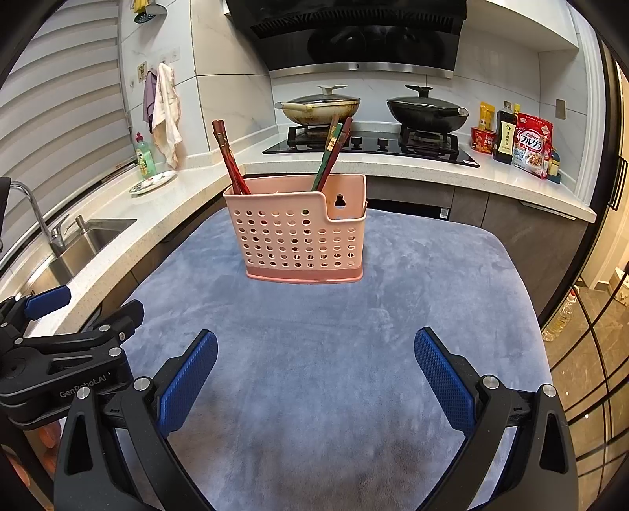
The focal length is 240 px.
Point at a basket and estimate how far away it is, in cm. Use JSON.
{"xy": [298, 236], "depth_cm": 32.0}
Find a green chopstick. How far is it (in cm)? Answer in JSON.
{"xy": [339, 126], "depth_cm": 27.1}
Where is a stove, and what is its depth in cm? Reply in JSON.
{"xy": [304, 139], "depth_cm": 88.3}
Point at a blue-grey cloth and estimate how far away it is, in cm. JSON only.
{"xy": [317, 408], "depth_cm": 22.3}
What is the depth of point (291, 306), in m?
0.336
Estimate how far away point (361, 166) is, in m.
0.654
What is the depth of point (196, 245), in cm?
47.7
